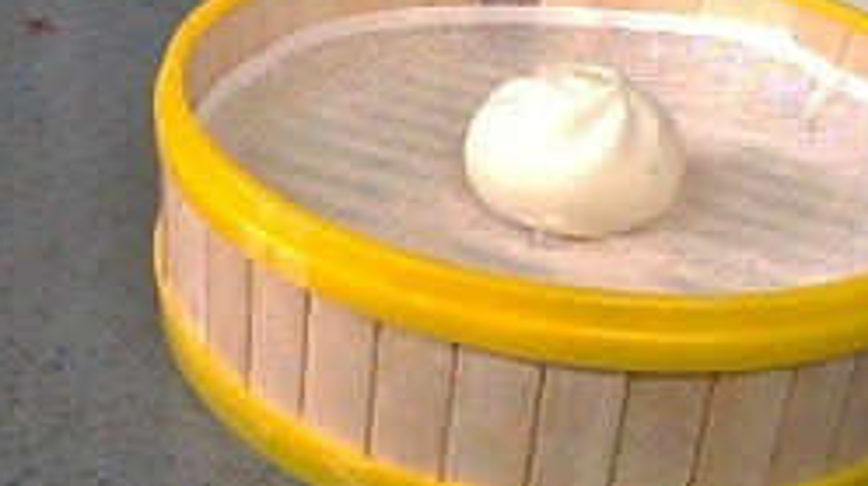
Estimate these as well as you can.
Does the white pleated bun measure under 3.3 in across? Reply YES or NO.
YES
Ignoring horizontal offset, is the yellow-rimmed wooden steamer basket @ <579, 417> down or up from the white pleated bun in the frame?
down
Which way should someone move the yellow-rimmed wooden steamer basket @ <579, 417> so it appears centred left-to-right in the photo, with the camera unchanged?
left
